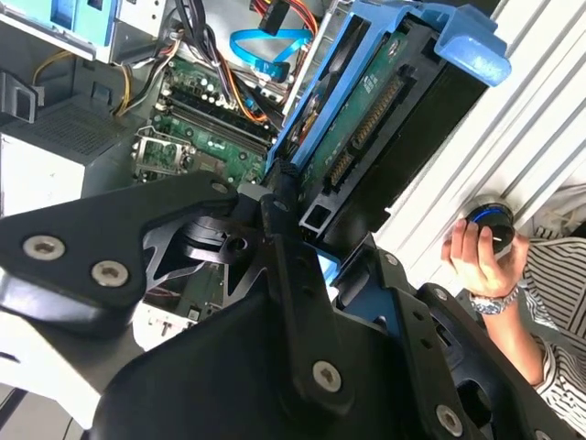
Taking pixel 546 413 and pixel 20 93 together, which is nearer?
pixel 546 413

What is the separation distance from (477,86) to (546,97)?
0.437 meters

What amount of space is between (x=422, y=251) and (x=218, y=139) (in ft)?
1.150

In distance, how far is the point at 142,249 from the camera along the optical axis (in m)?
0.075

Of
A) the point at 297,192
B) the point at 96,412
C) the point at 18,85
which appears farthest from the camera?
the point at 18,85

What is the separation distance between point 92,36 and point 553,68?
0.486 m

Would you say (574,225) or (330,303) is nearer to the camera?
(330,303)

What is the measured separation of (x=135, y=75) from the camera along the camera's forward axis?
17.55 inches

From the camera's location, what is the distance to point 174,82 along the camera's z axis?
441mm

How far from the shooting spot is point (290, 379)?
0.200ft

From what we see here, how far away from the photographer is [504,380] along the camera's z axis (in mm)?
89

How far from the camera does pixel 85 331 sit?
0.063 m

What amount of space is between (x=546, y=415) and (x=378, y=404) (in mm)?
45

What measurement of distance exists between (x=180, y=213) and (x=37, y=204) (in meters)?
0.369

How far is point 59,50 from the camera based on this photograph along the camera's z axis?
0.379 m

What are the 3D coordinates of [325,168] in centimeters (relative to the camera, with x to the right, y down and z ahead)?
(1.2, -1.8, 12.8)

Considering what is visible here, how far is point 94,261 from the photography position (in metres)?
0.067

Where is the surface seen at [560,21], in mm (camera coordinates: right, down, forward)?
(299, -218, 398)

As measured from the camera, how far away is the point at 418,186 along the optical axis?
51.2cm

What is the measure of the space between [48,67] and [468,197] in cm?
54.7

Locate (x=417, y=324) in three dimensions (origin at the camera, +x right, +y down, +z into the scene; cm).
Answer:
(3.1, 2.6, 9.0)

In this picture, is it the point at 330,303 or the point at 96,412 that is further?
the point at 330,303

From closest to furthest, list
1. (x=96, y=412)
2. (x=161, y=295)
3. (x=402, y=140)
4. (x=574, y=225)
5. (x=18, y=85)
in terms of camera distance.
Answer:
1. (x=96, y=412)
2. (x=402, y=140)
3. (x=18, y=85)
4. (x=161, y=295)
5. (x=574, y=225)
